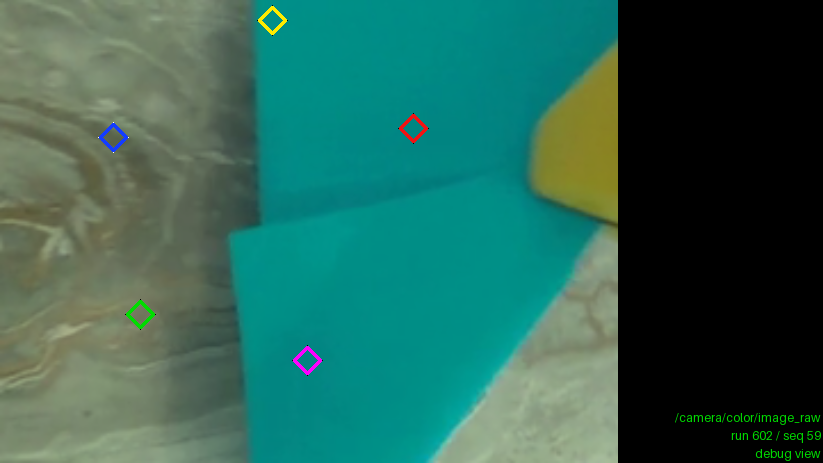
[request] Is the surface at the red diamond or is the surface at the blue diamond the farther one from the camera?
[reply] surface at the blue diamond
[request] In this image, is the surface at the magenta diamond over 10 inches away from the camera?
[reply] no
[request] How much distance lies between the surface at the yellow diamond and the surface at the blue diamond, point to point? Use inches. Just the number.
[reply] 2.1
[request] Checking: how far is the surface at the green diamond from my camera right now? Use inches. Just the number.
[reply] 8.6
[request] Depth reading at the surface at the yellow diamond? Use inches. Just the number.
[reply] 9.4
